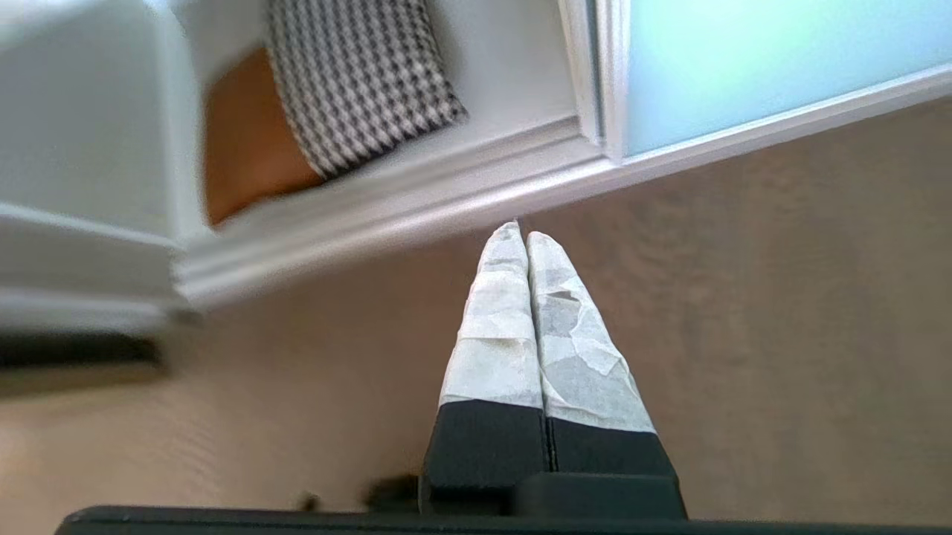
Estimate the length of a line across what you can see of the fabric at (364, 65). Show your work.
Physical span ~ 22.6 cm
Edge pixels: (281, 97), (434, 39)
Span in the image = sqrt((434 - 281)**2 + (97 - 39)**2) = 164 px
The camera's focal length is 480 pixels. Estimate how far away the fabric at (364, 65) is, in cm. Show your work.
Depth = focal length * physical span / span in the image = 480 * 22.6 / 164 = 66.1 cm
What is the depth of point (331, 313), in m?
0.831
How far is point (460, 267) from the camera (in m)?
0.779
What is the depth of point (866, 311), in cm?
63.5
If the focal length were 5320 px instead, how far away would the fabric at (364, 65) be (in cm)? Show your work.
Depth = focal length * physical span / span in the image = 5320 * 22.6 / 164 = 733.1 cm
